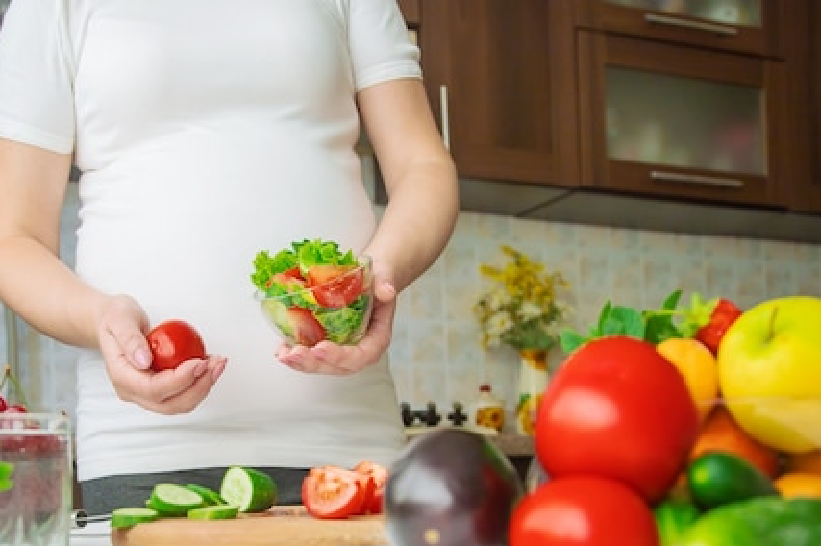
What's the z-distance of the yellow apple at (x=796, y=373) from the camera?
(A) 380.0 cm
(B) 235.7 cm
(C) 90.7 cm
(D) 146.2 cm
(C)
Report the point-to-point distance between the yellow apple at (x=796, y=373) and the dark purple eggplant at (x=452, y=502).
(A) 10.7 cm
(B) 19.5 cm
(B)
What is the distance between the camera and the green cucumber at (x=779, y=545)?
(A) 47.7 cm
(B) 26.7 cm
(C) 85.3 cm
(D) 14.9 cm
(C)
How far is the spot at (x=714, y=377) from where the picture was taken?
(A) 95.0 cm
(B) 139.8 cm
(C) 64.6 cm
(A)
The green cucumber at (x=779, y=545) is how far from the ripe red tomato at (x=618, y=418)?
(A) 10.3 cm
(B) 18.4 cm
(A)
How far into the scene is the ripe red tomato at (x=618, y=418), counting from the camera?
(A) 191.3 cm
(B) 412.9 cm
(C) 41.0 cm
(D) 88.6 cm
(D)
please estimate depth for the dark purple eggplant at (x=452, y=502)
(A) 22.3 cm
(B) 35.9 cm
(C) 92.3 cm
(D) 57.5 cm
(C)
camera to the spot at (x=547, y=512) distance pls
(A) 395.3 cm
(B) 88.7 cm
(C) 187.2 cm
(B)
